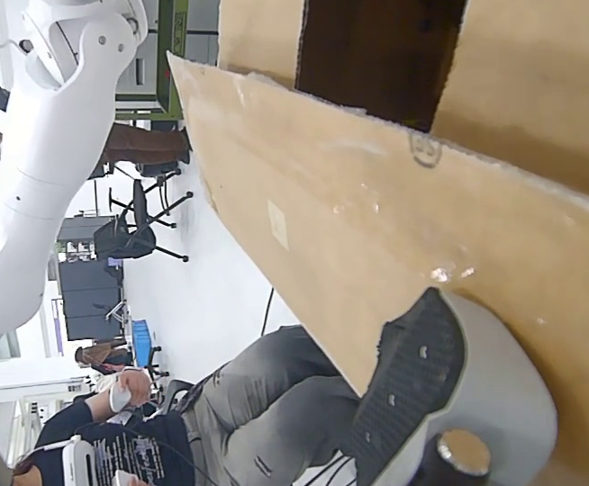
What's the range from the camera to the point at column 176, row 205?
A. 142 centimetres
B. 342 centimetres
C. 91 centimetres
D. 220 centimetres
B
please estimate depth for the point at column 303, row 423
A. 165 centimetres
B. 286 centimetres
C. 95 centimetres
C
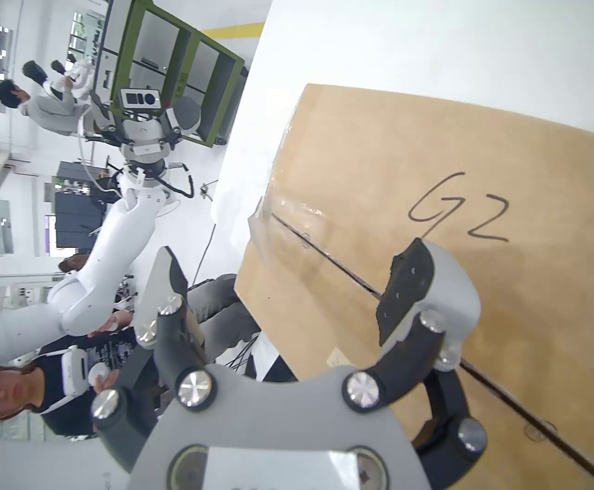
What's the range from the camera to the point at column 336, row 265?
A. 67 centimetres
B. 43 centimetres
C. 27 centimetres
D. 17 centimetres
D
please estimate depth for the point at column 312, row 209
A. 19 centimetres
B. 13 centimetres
A
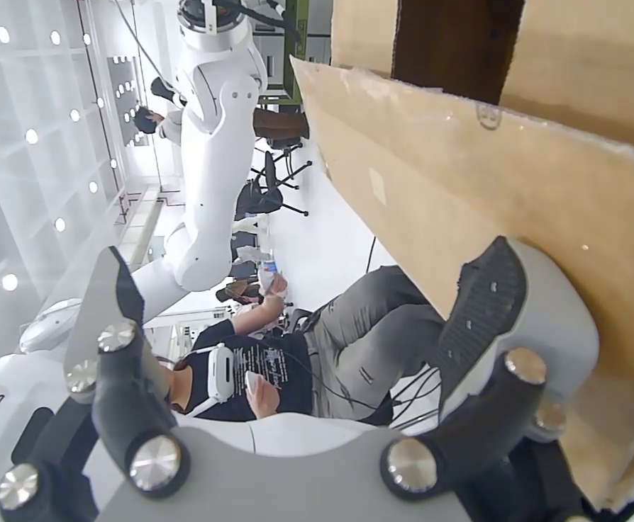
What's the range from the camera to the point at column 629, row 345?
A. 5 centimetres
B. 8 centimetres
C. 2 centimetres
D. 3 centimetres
B
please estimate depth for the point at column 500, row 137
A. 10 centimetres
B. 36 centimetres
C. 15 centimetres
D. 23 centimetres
A
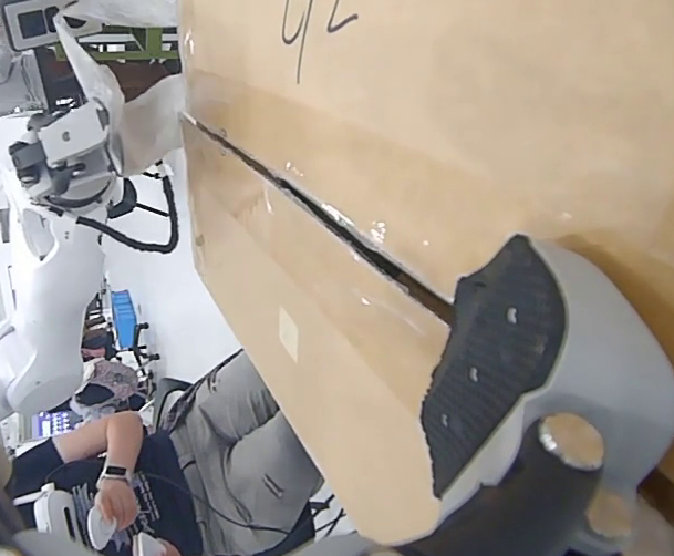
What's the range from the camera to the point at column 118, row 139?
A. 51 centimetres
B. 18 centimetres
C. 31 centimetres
C
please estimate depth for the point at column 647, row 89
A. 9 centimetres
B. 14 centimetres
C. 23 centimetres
A
